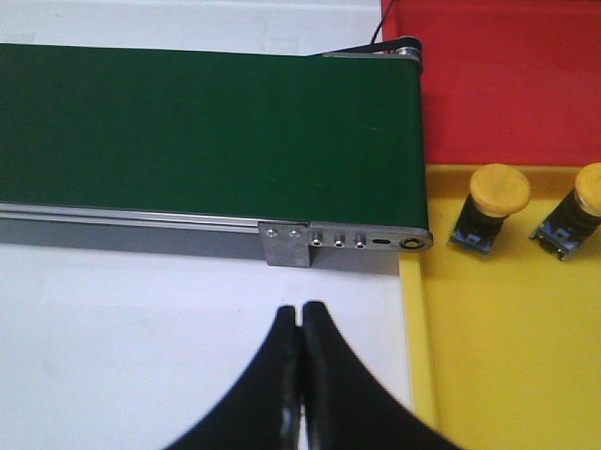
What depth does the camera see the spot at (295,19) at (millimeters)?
Estimated at 496 millimeters.
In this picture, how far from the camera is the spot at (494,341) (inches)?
Approximately 12.8 inches.
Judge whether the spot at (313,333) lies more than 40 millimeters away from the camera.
Yes
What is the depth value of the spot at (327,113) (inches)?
That's 13.4 inches.
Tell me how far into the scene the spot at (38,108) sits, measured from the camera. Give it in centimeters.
35.1 centimeters, roughly.
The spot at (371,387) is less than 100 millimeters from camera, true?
Yes
